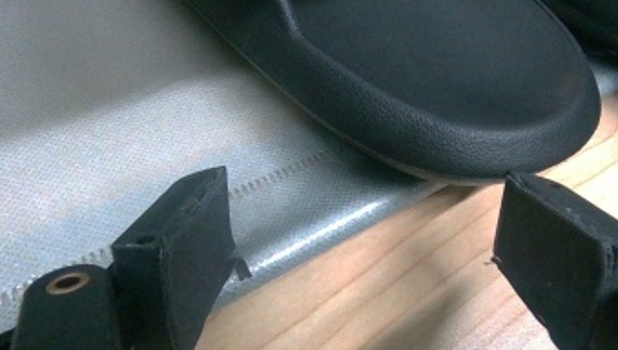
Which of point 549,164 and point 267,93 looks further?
point 267,93

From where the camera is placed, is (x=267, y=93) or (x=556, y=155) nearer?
(x=556, y=155)

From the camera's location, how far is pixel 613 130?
0.149 metres

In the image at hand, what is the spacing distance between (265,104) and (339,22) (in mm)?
39

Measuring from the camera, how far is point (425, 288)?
0.360 feet

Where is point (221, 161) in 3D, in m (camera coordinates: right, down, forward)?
(-0.027, -0.004, 0.123)

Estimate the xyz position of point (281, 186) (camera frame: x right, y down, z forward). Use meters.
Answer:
(-0.008, 0.004, 0.118)

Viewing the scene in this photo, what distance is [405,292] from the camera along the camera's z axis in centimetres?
10.9

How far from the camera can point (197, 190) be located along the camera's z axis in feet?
0.266

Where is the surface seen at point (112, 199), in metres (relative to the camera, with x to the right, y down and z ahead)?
(-0.055, 0.007, 0.114)

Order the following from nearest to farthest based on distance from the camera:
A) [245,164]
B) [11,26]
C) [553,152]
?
1. [553,152]
2. [245,164]
3. [11,26]

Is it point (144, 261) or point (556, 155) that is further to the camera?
point (556, 155)

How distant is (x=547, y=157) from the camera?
0.320 feet

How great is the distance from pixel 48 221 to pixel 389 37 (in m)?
0.106

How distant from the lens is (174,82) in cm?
14.0

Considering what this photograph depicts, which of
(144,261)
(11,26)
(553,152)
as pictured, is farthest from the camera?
(11,26)

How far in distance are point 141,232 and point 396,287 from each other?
71 millimetres

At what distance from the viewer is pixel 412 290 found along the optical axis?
0.109 metres

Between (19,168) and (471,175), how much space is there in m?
0.126

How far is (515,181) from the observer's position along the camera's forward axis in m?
0.093

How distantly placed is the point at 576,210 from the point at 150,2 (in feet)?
0.547

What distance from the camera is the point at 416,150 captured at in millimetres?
97

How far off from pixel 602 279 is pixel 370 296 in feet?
0.189
